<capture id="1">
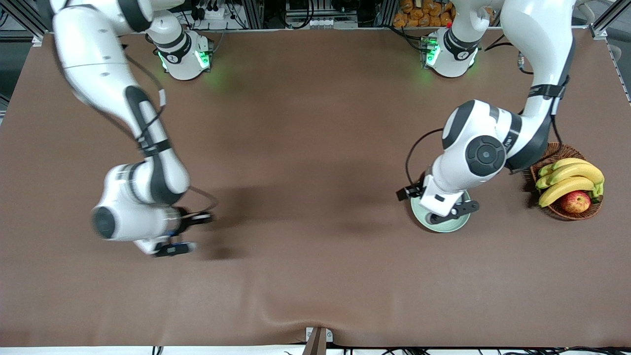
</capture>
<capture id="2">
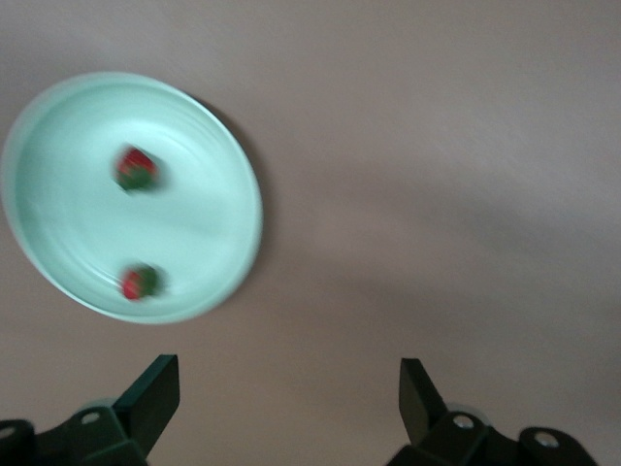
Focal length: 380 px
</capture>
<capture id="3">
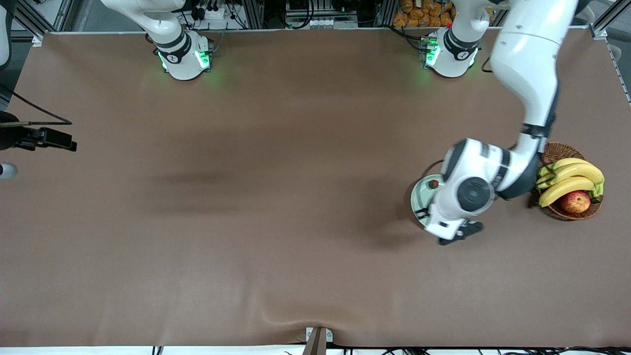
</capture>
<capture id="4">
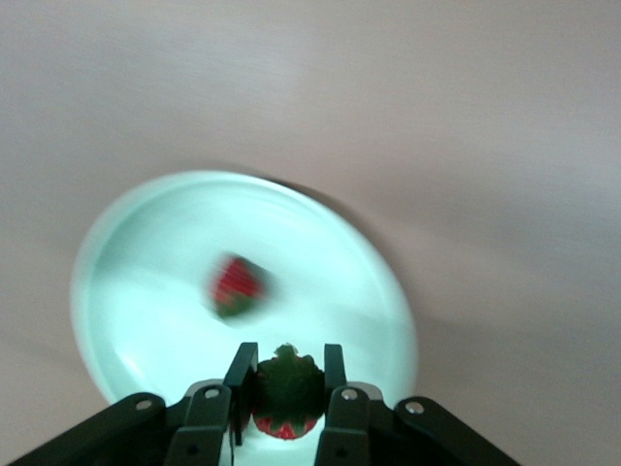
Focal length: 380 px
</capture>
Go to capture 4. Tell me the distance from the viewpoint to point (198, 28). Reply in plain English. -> The camera is separated from point (198, 28) by 8.0 inches.
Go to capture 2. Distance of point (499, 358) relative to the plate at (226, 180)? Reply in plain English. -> Going straight from the plate at (226, 180) to point (499, 358) covers 12.3 inches.
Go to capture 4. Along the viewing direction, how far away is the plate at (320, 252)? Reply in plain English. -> From where the picture was taken, the plate at (320, 252) is about 8.4 inches away.
